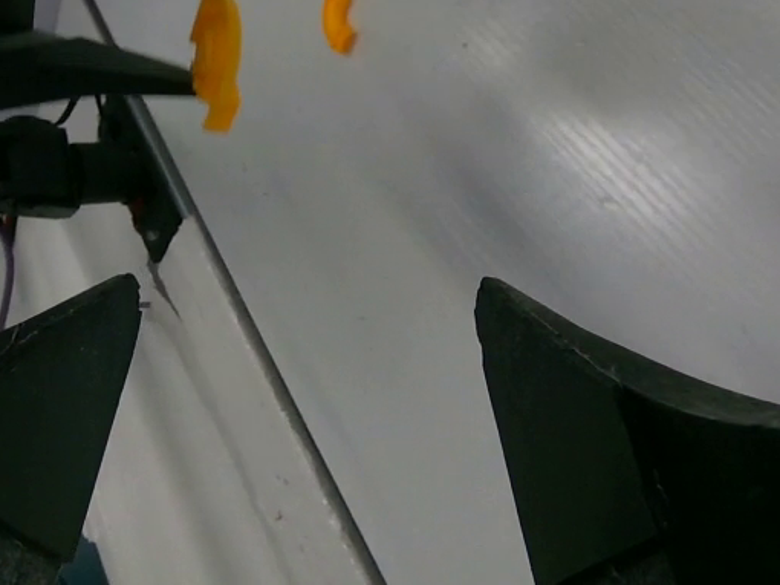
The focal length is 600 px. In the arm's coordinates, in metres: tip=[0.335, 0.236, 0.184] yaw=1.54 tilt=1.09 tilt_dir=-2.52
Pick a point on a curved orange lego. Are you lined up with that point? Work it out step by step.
Curved orange lego: at (214, 34)
Where the gripper would land if it went straight down: (615, 232)
Offset right in the picture ≈ -0.075 m
Offset up in the picture ≈ 0.075 m
Picture right, in the arm's axes = (cos(yaw), sin(yaw)) = (cos(1.54), sin(1.54)) = (0.031, 1.000)
Picture up, in the arm's axes = (-sin(yaw), cos(yaw)) = (-1.000, 0.031)
Move = offset right · picture right + offset up · picture up = -0.075 · (0.031, 1.000) + 0.075 · (-1.000, 0.031) = (-0.077, -0.073) m
Target = tip + move = (0.335, 0.236) + (-0.077, -0.073) = (0.258, 0.163) m
Length of the move = √((-0.077)² + (-0.073)²) = 0.106 m
Lined up (within 0.02 m)? 0.106 ≥ 0.02, so no
